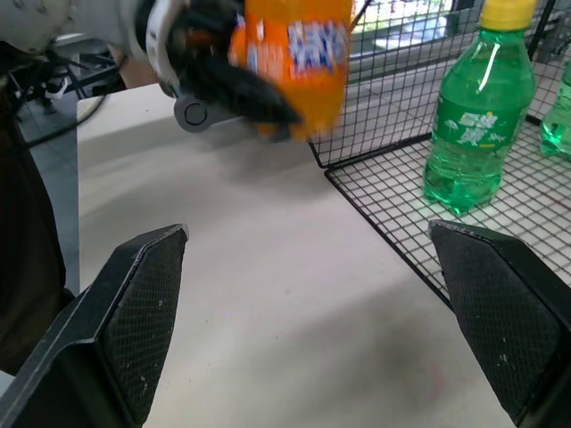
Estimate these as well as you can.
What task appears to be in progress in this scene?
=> Moving drink bottles
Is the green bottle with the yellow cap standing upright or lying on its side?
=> The green bottle with the yellow cap is standing upright.
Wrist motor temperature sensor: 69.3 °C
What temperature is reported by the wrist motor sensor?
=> The wrist motor sensor reports a temperature of 69.3 °C.
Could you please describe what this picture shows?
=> The picture shows a pale tabletop seen between two dark gripper fingers, with a blurred robotic arm near an orange item at the top and green bottles on a black wire mesh at the right.
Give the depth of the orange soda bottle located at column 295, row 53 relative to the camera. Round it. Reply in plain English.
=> Approximately 20cm.
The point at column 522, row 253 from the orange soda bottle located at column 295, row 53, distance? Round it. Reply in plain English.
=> Straight line: 16cm.
